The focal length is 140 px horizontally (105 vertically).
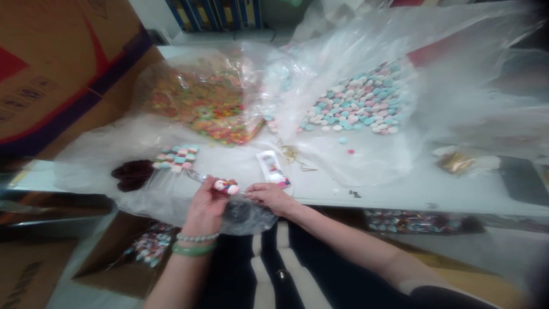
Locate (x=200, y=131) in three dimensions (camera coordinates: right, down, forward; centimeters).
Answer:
(-26.0, -10.5, 47.0)

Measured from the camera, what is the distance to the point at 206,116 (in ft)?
1.727

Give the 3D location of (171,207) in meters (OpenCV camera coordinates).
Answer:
(-0.248, 0.169, 0.314)

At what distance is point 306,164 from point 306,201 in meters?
0.139

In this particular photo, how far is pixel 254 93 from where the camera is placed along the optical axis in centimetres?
49.2

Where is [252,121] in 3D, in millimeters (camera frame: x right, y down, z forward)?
(-73, -143, 448)

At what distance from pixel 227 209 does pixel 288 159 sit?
24.8cm

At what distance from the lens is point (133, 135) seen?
39.3 cm

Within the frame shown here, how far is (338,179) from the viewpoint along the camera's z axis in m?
0.409

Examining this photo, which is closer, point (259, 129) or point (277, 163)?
point (277, 163)

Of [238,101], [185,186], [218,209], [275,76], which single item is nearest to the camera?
[218,209]

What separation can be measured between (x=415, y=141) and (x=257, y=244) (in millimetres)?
580

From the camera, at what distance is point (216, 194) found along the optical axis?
12.49 inches

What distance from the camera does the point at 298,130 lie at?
48.0 centimetres

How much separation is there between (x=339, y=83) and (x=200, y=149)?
1.848 ft

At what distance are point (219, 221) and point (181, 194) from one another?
0.183m

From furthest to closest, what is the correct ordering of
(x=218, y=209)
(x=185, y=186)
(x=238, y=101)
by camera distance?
(x=238, y=101)
(x=185, y=186)
(x=218, y=209)

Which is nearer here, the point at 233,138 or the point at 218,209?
the point at 218,209

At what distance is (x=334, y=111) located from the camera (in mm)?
528

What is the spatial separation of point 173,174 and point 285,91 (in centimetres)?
49.8

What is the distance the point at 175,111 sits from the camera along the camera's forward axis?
512 mm

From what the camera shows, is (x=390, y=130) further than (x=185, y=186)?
Yes

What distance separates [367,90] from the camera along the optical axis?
20.04 inches
